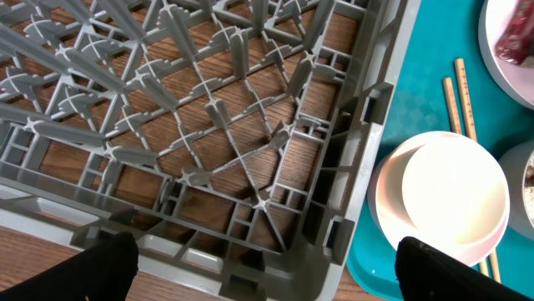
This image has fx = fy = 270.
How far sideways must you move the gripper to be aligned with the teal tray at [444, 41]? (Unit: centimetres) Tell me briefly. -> Estimate: 19.2 cm to the right.
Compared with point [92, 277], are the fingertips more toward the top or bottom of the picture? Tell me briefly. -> The fingertips are nearer the top of the picture than point [92, 277].
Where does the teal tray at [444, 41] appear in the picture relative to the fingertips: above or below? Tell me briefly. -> In the picture, the teal tray at [444, 41] is above the fingertips.
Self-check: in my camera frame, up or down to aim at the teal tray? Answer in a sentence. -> Go up.
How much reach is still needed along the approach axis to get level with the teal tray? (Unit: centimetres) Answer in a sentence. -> I'd say 24.4 cm.
